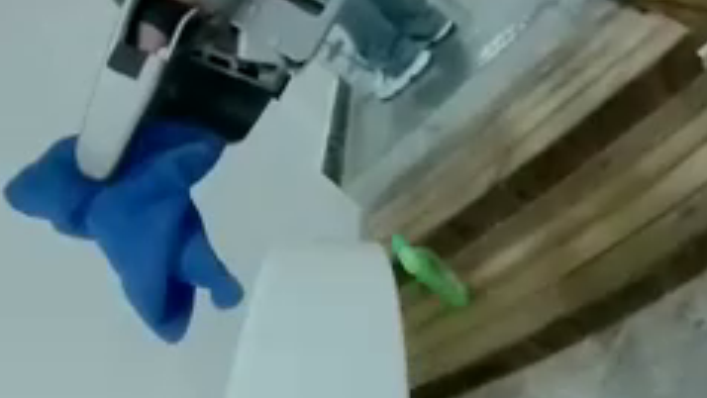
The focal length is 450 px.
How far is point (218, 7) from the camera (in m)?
0.219
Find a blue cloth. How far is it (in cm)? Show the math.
Position in the image: (141, 218)
Edge pixels: (108, 260), (217, 138)
Size in pixels = sqrt((217 - 108)^2 + (260 - 138)^2) = 164 px
True size: about 9.6 cm
Depth = focal length * true size / size in pixels = 450 * 9.6 / 164 = 26.3 cm
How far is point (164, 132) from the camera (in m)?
0.256
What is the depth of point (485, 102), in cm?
125.3
